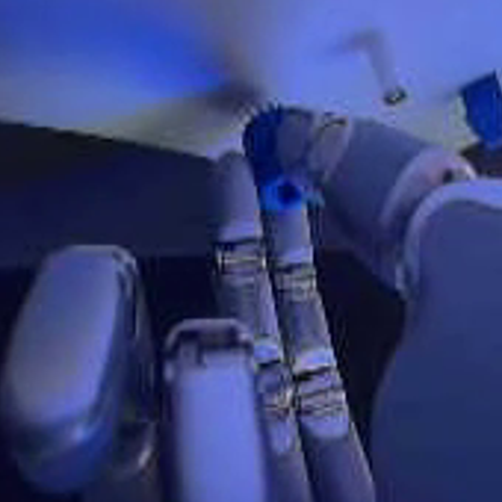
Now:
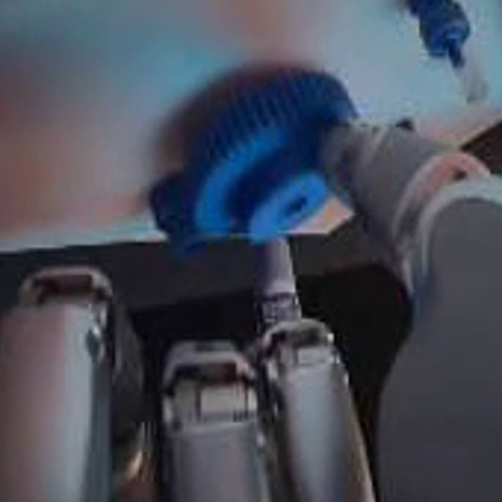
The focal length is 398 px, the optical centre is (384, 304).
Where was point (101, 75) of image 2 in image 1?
out of view
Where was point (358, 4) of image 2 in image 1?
out of view
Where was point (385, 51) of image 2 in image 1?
out of view
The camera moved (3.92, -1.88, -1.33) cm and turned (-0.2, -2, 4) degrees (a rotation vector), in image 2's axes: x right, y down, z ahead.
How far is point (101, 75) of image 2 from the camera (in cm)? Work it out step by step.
Match in image 1: out of view, so can't triangulate
Estimated depth: about 7.2 cm
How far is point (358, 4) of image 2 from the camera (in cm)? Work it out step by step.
Match in image 1: out of view, so can't triangulate
Estimated depth: about 9.5 cm
